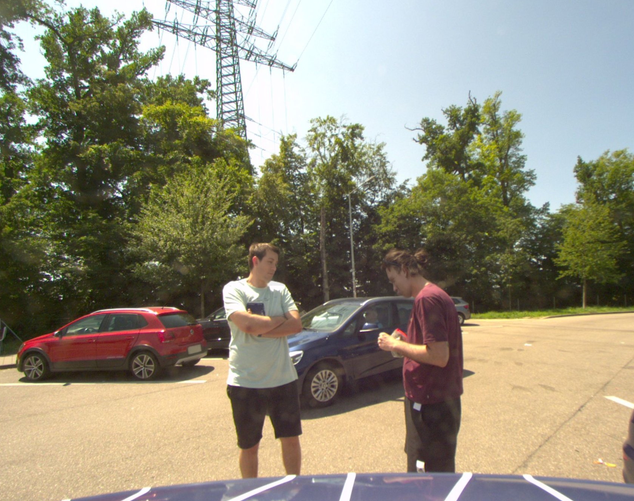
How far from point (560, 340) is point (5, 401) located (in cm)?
1466

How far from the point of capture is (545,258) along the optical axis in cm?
3338

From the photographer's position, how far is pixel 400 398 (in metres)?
1.74

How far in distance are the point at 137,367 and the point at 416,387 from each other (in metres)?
7.01

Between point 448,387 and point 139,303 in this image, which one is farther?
point 139,303

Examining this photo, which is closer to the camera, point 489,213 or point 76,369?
point 76,369

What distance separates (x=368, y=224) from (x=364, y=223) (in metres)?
1.54

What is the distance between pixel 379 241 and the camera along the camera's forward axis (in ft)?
88.2

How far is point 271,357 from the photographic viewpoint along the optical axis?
7.19 feet

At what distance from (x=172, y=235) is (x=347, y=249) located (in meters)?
15.0

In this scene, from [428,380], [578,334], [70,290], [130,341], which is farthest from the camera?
[70,290]

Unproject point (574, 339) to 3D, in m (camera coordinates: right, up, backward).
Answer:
(9.15, -3.07, -10.87)

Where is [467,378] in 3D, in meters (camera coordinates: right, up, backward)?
(0.78, -0.65, -1.60)

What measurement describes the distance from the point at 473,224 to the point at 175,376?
27395 mm

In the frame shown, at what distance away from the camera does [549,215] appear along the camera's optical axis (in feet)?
122

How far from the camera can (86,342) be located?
7.32 meters

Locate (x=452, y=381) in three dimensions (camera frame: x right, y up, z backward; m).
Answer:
(0.69, -0.65, -1.59)

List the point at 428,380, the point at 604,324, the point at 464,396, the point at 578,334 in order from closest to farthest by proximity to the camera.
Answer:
1. the point at 428,380
2. the point at 464,396
3. the point at 578,334
4. the point at 604,324

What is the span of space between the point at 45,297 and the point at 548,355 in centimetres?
2419

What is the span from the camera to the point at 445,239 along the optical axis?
26605 mm

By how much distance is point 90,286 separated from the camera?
68.3ft

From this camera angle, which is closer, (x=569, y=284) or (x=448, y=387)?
(x=448, y=387)

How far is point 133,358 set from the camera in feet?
23.2
